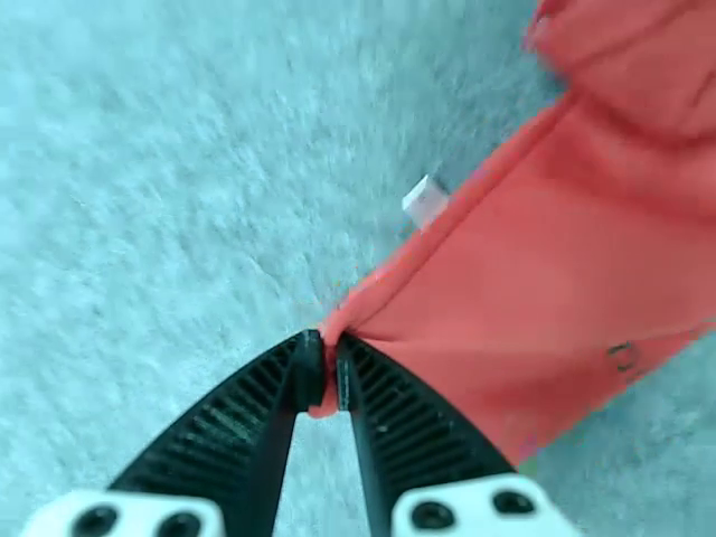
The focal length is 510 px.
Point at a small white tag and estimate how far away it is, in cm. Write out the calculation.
Location: (425, 200)
Endpoints: (410, 216), (440, 187)
Apparent size = sqrt((440 - 410)**2 + (216 - 187)**2) = 42 px
True size ~ 1.6 cm
Depth = focal length * true size / apparent size = 510 * 1.6 / 42 = 19.4 cm
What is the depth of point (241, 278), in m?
0.219
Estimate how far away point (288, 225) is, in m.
0.211
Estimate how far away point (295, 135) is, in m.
0.201
